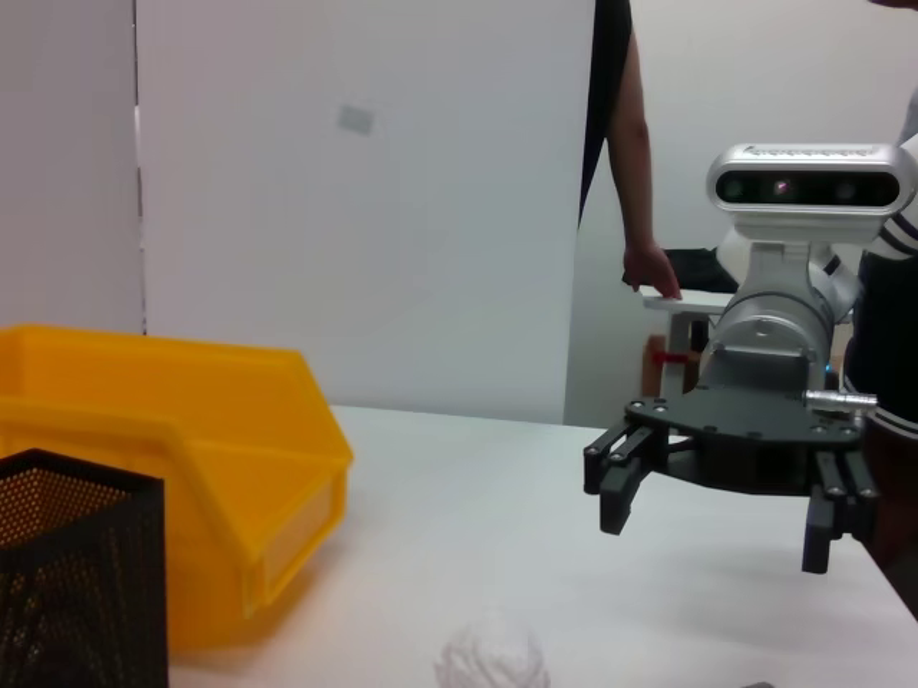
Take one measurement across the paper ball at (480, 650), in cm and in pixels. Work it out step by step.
Actual size ≈ 4.9 cm
Endpoints: (441, 650), (541, 650)
Size in pixels = 541 − 441 = 100 px
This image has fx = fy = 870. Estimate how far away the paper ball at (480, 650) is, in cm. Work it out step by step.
Depth = focal length × actual size / size in pixels = 870 × 4.9 / 100 = 42.6 cm
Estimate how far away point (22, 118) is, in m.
0.629
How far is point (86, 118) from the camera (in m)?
0.712
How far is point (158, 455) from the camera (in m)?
0.382
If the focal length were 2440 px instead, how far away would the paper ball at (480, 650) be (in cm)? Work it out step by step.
Depth = focal length × actual size / size in pixels = 2440 × 4.9 / 100 = 119.6 cm
